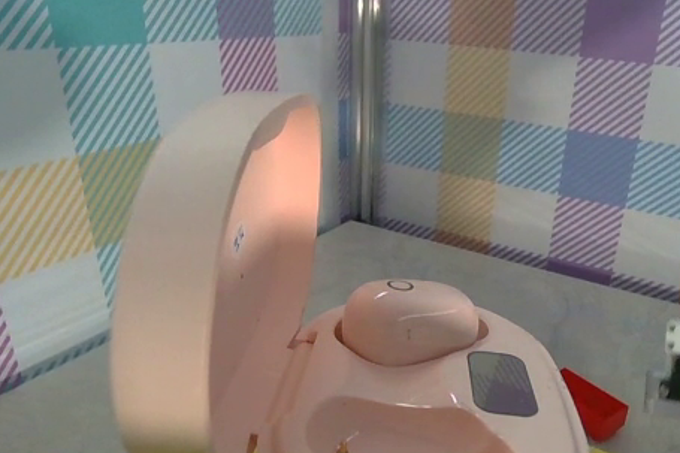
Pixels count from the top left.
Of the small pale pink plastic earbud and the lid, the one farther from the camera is the small pale pink plastic earbud.
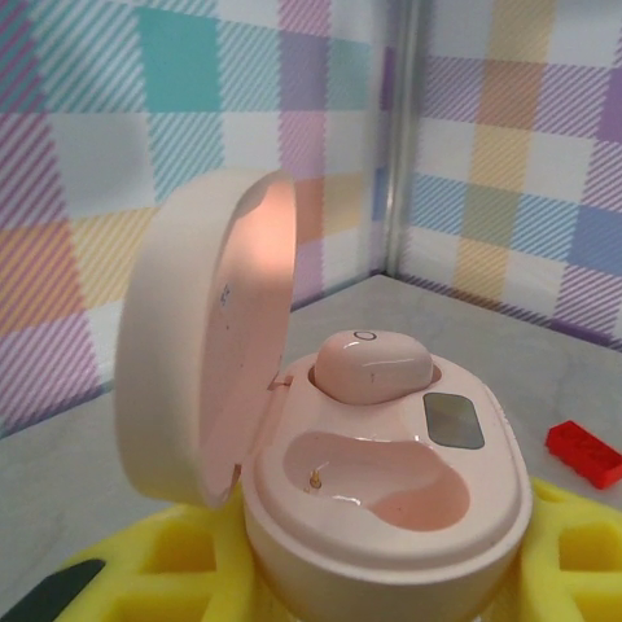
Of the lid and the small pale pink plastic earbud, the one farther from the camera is the small pale pink plastic earbud.
